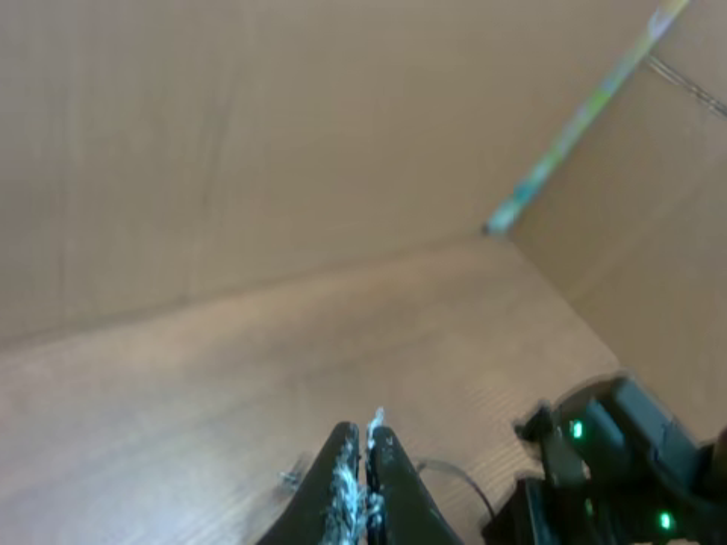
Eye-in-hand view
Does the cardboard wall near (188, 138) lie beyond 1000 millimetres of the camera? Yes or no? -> No
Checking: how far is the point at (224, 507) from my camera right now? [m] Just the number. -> 0.525
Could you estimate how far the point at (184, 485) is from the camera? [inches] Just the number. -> 20.6
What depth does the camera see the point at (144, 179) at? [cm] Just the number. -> 49.4
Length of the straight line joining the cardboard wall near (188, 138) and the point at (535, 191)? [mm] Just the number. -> 788
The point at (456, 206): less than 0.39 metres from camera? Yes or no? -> No
